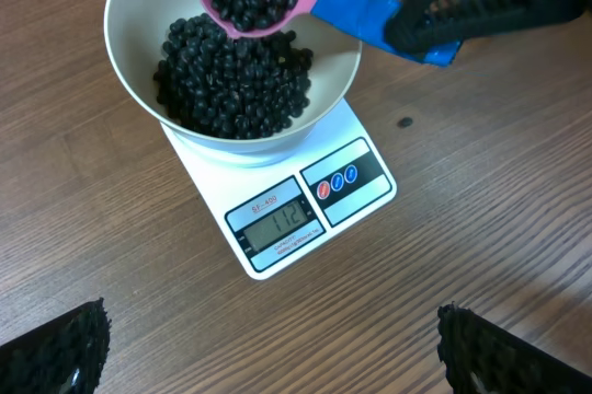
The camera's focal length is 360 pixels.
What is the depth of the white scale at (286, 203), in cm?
31.4
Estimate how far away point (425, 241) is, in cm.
32.6
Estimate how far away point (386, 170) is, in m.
0.316
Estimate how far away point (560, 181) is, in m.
0.359
